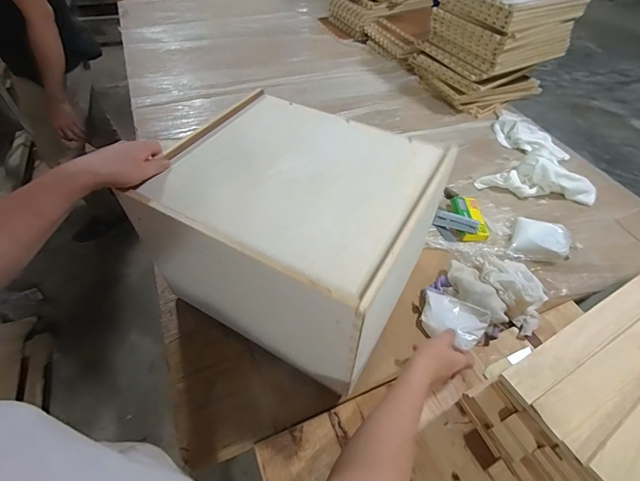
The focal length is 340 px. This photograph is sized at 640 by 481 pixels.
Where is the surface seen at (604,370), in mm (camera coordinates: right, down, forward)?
(349, 159, 421)

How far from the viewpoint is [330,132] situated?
57.5 centimetres

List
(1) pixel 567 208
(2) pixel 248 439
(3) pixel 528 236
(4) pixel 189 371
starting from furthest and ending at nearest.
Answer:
(1) pixel 567 208
(3) pixel 528 236
(4) pixel 189 371
(2) pixel 248 439

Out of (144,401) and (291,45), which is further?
(291,45)

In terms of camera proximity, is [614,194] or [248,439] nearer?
[248,439]

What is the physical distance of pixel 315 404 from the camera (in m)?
0.567

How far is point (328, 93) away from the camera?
1.209 meters

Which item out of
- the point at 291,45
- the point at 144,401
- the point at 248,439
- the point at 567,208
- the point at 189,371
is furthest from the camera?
the point at 291,45

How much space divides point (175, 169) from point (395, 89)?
971 mm

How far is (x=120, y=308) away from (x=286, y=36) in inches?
54.37

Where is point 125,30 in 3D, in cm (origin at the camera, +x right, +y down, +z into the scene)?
(-78.6, -84.6, 138.5)

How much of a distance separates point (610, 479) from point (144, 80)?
144.3 centimetres

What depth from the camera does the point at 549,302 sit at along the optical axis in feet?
2.276

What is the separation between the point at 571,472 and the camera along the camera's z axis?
39.2 centimetres

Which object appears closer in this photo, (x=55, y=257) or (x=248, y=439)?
(x=248, y=439)

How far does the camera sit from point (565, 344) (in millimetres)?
439

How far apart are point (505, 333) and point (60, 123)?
147.0cm

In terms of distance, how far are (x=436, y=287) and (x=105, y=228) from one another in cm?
157.4

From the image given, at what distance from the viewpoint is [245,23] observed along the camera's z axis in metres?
1.537

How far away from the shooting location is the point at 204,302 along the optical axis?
61.1 cm

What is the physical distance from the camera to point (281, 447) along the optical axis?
526 millimetres

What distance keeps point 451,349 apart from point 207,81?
1139 mm

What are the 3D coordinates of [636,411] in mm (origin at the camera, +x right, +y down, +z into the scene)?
(356, 193, 387)
